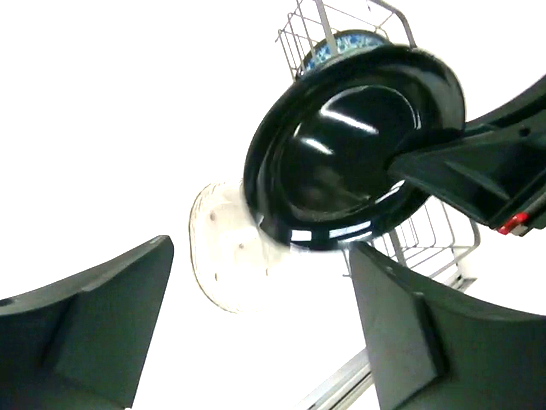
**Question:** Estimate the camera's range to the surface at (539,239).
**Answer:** Approximately 654 millimetres.

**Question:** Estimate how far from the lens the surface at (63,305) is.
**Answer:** Somewhere near 75 millimetres.

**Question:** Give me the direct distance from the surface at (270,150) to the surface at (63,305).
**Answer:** That's roughly 141 millimetres.

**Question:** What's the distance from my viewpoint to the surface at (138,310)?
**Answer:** Around 115 millimetres.

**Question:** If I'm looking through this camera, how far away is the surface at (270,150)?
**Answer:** Roughly 196 millimetres.

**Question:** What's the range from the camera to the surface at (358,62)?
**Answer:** Somewhere near 174 millimetres.

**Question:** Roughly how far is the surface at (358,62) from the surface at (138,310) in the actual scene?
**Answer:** 155 millimetres or so.

